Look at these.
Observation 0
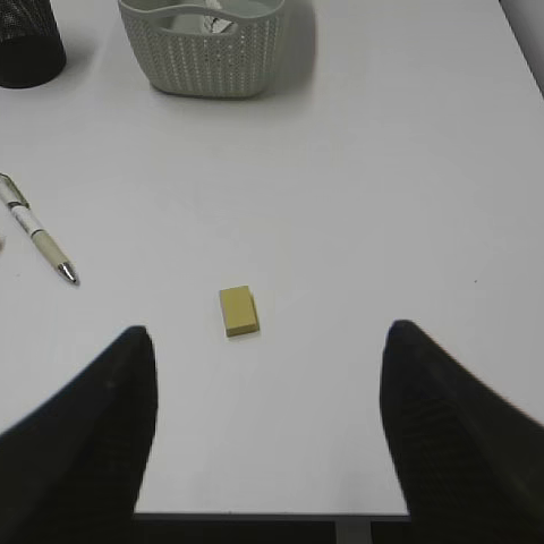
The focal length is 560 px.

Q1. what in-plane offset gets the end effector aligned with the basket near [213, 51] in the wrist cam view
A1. left 4.2 cm / up 3.1 cm

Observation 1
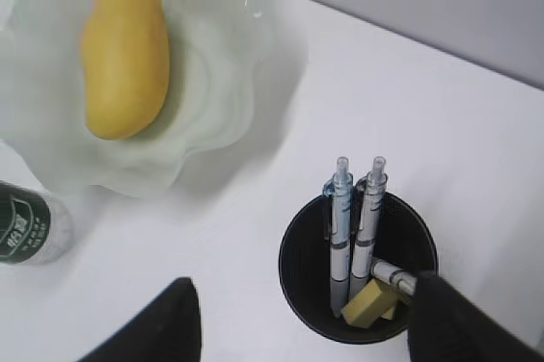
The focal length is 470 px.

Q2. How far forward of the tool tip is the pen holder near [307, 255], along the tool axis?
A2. 14.3 cm

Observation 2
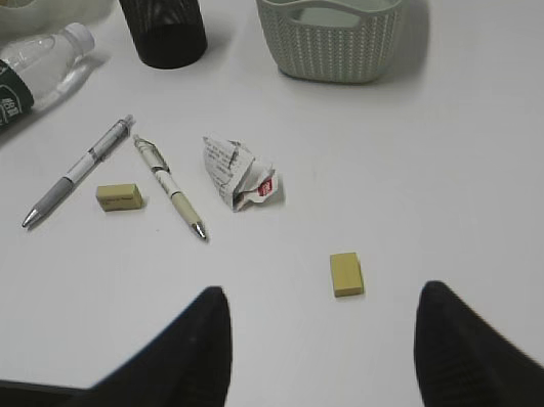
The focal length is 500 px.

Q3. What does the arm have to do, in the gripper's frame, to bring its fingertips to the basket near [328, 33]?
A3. right 1.1 cm / up 3.5 cm / forward 40.4 cm

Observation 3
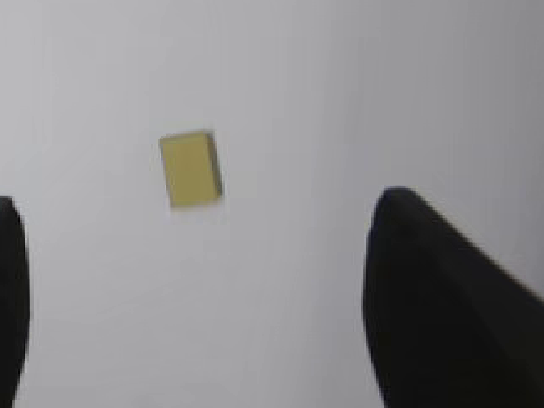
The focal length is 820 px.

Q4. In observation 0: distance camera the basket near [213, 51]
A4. 47.7 cm

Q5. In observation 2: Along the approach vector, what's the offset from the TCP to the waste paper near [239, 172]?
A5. 30.0 cm

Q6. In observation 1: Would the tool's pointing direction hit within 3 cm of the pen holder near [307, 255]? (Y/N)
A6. N

